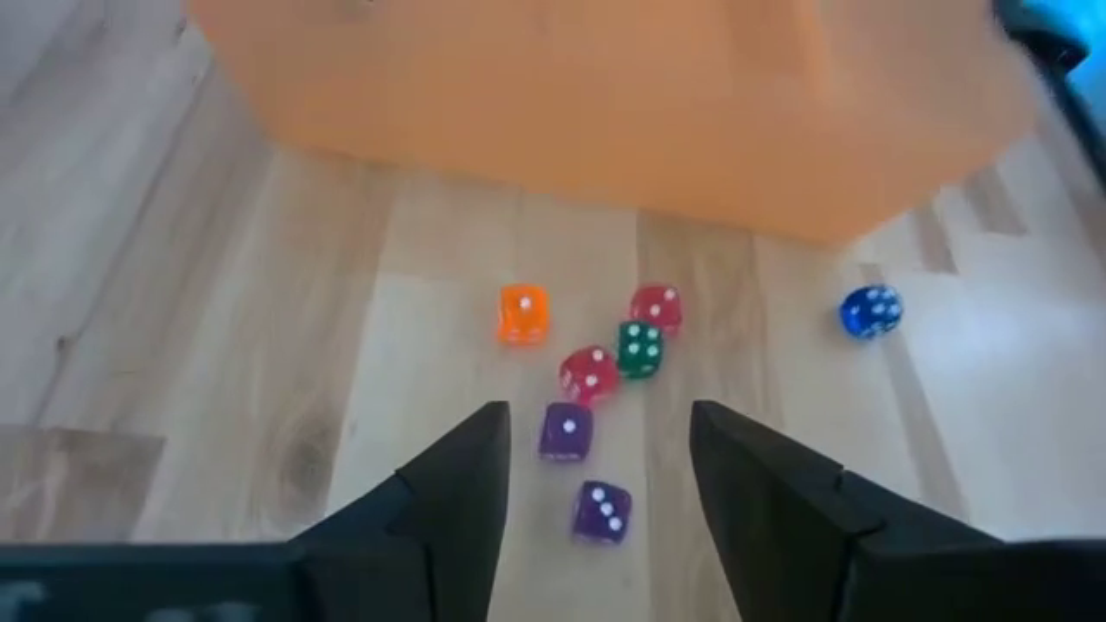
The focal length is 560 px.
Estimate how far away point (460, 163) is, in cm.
19.8
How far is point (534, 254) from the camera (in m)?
0.19
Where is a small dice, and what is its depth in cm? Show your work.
Position in the image: (588, 374)
Edges: (562, 388), (613, 363)
Apparent size = √((613 − 562)² + (388 − 363)²) = 57 px
Real size ≈ 1.7 cm
Distance = focal length × real size / apparent size = 560 × 1.7 / 57 = 16.7 cm
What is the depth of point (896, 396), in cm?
19.0
